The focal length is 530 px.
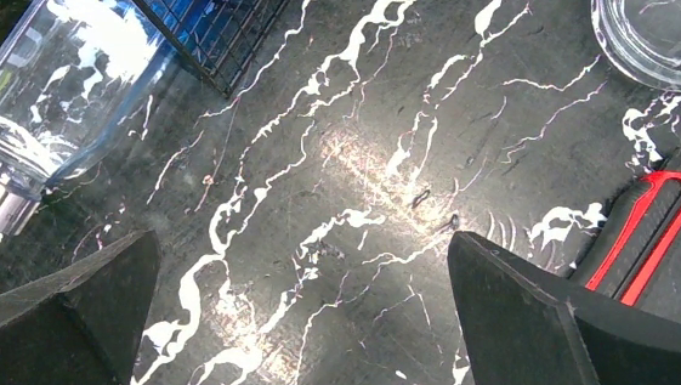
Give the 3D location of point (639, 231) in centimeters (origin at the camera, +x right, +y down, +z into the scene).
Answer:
(15.2, 2.0, 27.7)

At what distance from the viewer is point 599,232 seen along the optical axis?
29.2cm

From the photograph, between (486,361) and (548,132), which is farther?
(548,132)

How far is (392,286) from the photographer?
0.29 metres

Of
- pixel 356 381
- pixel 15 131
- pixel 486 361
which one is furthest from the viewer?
pixel 356 381

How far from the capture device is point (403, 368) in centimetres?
28.8

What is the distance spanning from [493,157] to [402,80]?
0.221 feet

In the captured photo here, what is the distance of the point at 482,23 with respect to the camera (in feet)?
1.01

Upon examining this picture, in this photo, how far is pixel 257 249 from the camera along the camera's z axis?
0.30 m

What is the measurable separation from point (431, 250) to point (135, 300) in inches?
7.63

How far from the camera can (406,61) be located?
307 millimetres

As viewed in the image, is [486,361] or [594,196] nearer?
[486,361]

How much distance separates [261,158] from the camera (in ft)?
1.00

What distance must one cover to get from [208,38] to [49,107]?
0.11 meters

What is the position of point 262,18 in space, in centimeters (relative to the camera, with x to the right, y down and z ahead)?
(-4.7, -10.5, 31.3)

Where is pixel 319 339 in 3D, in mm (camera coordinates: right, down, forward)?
(-12, 80, 292)

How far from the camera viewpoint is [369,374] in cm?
28.8

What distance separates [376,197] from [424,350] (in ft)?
0.28

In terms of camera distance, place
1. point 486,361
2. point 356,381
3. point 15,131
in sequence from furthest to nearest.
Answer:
point 356,381 → point 15,131 → point 486,361

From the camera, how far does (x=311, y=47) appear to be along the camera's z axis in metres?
0.31

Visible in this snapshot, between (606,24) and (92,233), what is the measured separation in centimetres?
31.7

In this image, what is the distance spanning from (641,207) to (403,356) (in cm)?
14.5
